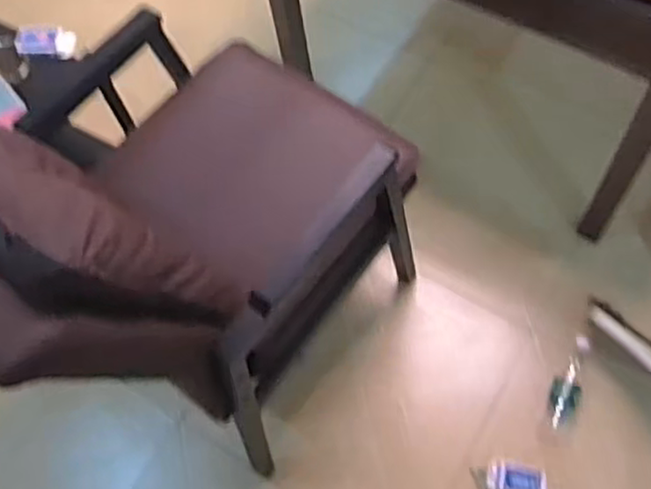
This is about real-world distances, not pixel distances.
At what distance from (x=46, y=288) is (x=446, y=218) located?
1256 mm

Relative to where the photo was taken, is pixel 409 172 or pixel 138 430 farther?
pixel 138 430

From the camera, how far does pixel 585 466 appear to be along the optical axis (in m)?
1.566

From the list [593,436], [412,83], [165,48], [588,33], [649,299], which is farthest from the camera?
[412,83]

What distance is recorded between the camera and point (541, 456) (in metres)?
1.581

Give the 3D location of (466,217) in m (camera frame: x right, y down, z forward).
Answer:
(0.370, -0.072, 1.816)

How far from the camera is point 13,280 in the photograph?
0.708m

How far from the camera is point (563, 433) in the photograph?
160.0cm

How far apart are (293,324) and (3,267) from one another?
0.654m

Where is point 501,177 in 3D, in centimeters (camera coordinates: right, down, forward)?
(46.9, -17.8, 183.6)

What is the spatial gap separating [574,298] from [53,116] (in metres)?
1.235

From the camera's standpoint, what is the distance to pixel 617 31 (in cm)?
117.9

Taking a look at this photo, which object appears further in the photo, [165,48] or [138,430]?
[138,430]

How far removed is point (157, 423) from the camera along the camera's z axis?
1669mm

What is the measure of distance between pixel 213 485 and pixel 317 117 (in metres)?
0.839

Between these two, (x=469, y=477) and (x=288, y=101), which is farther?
(x=469, y=477)

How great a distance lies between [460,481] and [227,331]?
844 mm

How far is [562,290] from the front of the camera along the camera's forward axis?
1.707 meters

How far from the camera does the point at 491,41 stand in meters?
2.035

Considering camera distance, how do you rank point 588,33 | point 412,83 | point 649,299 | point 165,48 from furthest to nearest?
point 412,83 > point 649,299 > point 165,48 > point 588,33

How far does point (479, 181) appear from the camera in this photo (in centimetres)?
183.2

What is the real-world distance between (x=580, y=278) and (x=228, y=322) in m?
1.107

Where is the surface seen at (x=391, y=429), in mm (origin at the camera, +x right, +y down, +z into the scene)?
(156, 425, 1654)
